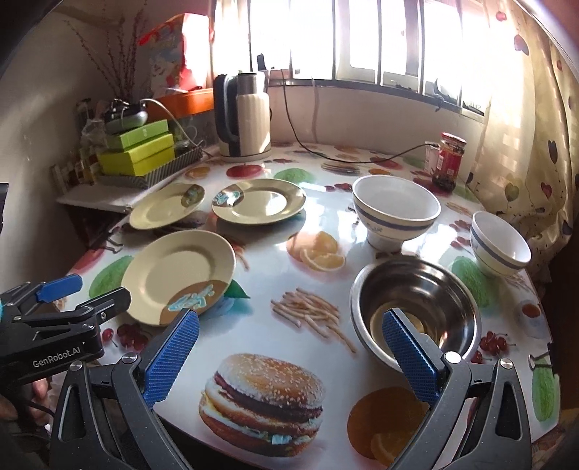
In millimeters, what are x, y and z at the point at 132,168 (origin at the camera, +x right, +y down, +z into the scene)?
(-397, -196, 437)

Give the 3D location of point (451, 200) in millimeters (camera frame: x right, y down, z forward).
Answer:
(362, -102, 394)

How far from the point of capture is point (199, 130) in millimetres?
639

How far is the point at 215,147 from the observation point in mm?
699

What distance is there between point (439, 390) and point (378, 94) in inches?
29.01

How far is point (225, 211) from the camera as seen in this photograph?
0.32 m

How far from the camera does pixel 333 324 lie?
7.67 inches

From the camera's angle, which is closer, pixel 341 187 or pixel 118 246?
pixel 118 246

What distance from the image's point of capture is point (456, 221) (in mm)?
326

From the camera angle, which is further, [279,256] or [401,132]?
[401,132]

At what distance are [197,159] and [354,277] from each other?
582 millimetres

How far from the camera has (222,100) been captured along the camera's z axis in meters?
0.39

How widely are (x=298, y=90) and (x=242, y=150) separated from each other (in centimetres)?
30.8

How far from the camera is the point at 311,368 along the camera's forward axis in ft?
0.53

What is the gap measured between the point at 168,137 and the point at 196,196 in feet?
1.00

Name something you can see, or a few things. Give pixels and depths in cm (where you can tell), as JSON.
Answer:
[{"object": "large white bowl", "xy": [396, 212]}, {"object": "steel bowl", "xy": [416, 307], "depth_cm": 19.4}, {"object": "kettle", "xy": [246, 116], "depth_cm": 46.7}, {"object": "red-lidded jar", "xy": [449, 159], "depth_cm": 38.5}, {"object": "curtain", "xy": [536, 127]}, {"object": "small white bowl", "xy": [501, 246]}]

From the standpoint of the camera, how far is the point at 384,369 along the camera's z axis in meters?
0.15

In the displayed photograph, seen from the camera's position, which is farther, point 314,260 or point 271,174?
point 271,174
